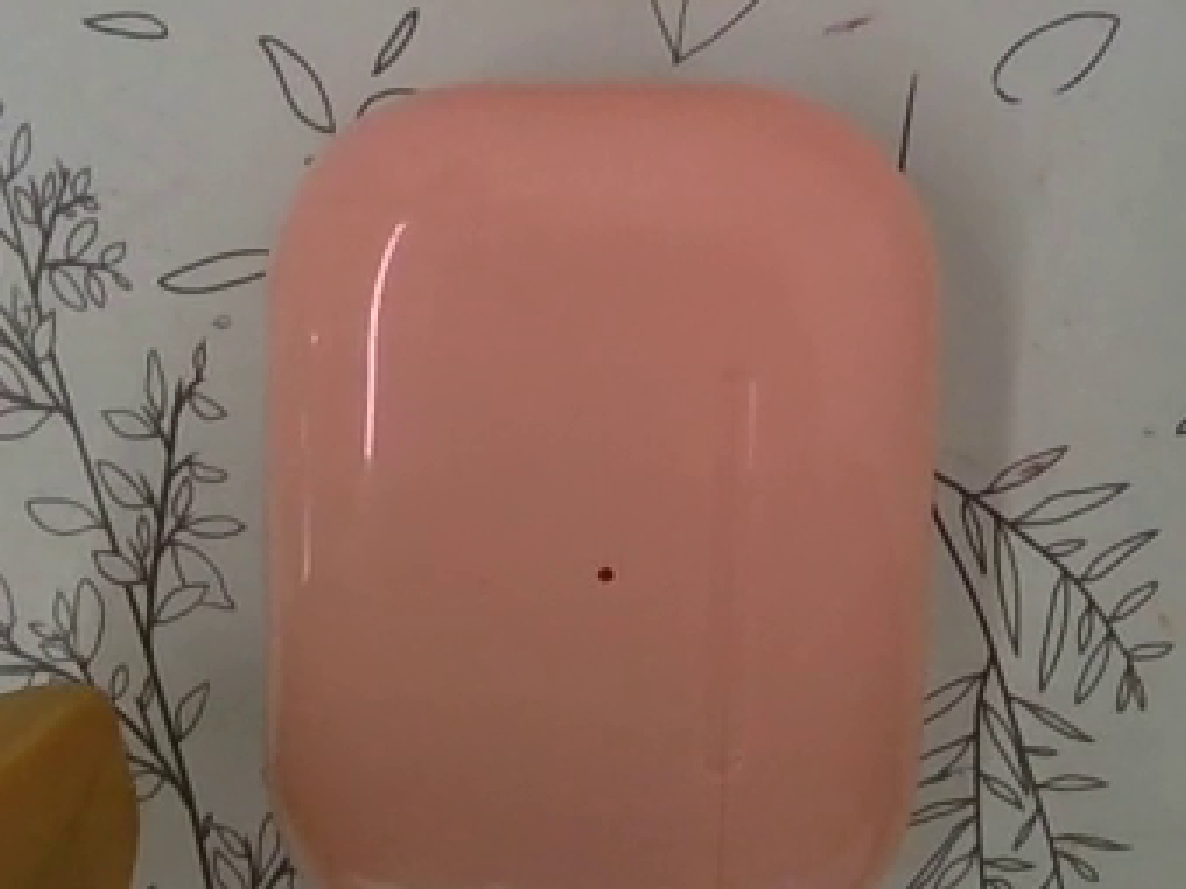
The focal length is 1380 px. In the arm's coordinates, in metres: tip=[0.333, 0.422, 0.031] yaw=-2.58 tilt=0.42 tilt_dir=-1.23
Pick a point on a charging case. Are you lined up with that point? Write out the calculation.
Charging case: pixel (596, 516)
Spot straight below the gripper: (669, 751)
Gap right in the image ≈ -0.005 m
Gap up in the image ≈ 0.018 m
Image right, in the arm's axes = (cos(yaw), sin(yaw)) = (cos(-2.58), sin(-2.58)) = (-0.846, -0.533)
Image up, in the arm's axes = (-sin(yaw), cos(yaw)) = (0.533, -0.846)
Move = gap right * image right + gap up * image up = -0.005 * (-0.846, -0.533) + 0.018 * (0.533, -0.846) = (0.014, -0.013) m
New position = tip + move = (0.333, 0.422) + (0.014, -0.013) = (0.347, 0.409) m
Length of the move = sqrt(0.014^2 + (-0.013)^2) = 0.019 m
Lined up (within 0.02 m)? 0.019 < 0.02, so yes
